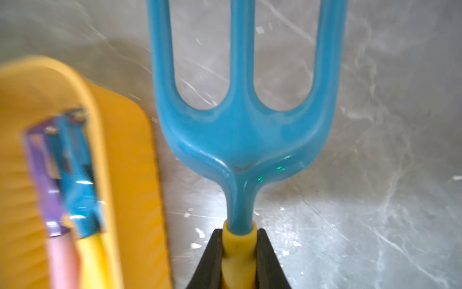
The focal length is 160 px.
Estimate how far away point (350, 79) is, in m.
0.133
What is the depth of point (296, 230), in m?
0.144
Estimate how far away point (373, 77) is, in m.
0.130
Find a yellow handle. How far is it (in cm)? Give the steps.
Pixel: (239, 246)
Opposite edges: (223, 255), (256, 255)
Span in pixels = 256 - 223 = 33 px
Actual span: about 1.5 cm
Depth = focal length * actual span / span in pixels = 160 * 1.5 / 33 = 7.3 cm
